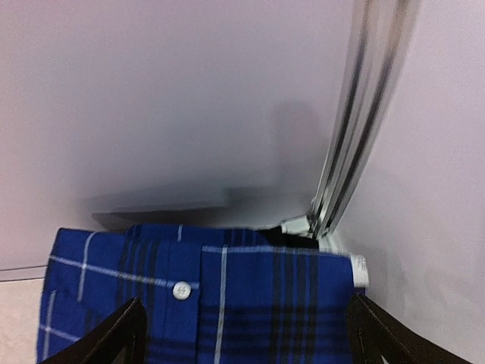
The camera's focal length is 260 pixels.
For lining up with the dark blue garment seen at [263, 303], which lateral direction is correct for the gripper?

right

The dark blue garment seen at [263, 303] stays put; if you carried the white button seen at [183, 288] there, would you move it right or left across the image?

right

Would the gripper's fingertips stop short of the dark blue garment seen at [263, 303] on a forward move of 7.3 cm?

no

